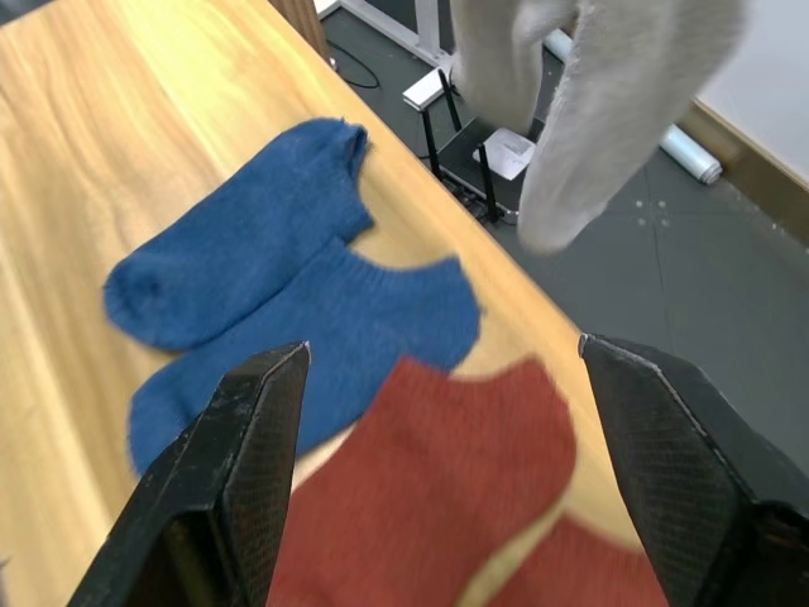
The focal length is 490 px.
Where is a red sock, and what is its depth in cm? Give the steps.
Location: (450, 464)
Edges: (347, 438), (491, 554)
Span in pixels = √((491 - 347)² + (554 - 438)²) = 185 px
Physical span ≈ 8.1 cm
Depth = focal length · physical span / span in pixels = 490 · 8.1 / 185 = 21.5 cm
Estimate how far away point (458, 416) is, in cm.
23.3
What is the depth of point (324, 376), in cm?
25.0
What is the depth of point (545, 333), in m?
0.25
